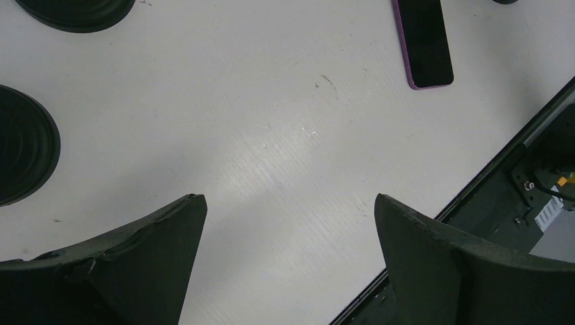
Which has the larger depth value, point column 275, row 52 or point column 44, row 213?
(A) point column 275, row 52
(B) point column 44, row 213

A

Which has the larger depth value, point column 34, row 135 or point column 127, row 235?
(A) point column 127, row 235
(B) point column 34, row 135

B

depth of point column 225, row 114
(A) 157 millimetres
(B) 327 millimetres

B

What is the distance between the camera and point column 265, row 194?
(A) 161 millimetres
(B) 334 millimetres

B

